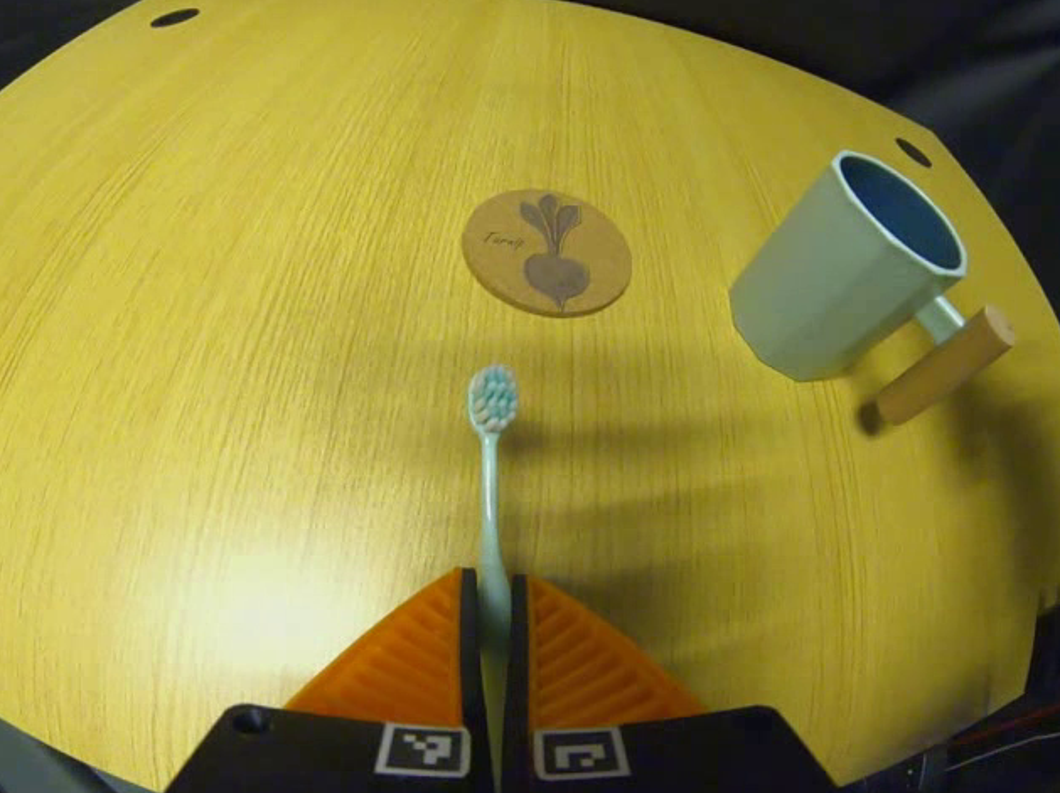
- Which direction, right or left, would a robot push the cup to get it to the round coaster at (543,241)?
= left
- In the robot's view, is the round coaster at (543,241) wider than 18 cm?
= no
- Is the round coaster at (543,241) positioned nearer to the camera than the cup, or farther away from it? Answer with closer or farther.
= farther
